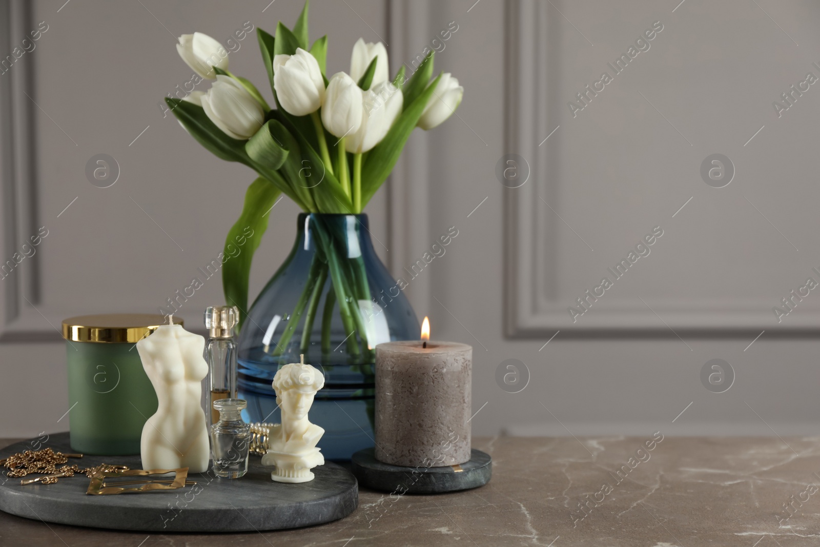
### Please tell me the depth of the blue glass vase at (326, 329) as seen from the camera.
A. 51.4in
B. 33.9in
B

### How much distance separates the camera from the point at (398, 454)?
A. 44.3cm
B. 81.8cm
B

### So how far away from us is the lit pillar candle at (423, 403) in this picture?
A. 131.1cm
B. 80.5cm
B

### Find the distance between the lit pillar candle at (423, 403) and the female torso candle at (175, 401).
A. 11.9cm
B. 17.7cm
B

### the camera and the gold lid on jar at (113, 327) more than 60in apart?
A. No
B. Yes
A

